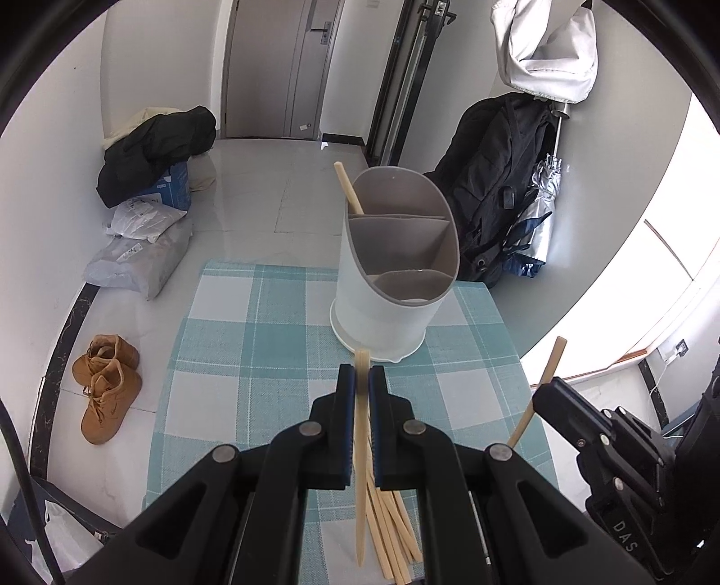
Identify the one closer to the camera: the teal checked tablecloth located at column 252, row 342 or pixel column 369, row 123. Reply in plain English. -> Between the teal checked tablecloth located at column 252, row 342 and pixel column 369, row 123, the one more in the foreground is the teal checked tablecloth located at column 252, row 342.
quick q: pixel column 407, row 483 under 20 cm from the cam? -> yep
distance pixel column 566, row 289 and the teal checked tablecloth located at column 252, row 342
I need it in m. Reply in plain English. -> The distance separating pixel column 566, row 289 and the teal checked tablecloth located at column 252, row 342 is roughly 0.484 m.
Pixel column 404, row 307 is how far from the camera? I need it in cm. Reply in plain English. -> Relative to the camera, pixel column 404, row 307 sits at a depth of 23.0 cm.
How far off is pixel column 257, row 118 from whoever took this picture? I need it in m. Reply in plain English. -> The camera is separated from pixel column 257, row 118 by 1.805 m.
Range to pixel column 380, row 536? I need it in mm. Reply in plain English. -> The camera is separated from pixel column 380, row 536 by 181 mm.
